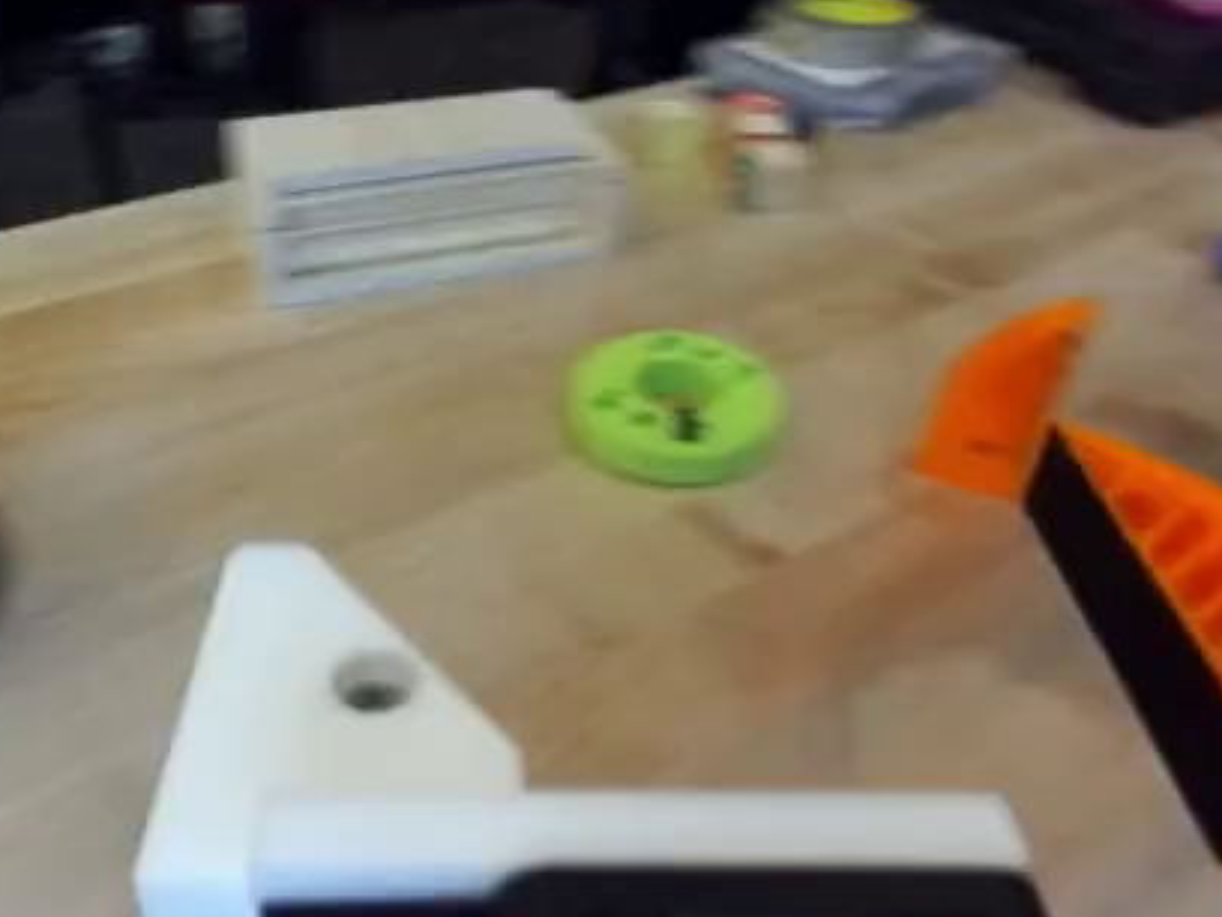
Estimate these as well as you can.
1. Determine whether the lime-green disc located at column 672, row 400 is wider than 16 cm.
nope
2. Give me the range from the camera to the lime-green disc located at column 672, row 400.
roughly 477 mm
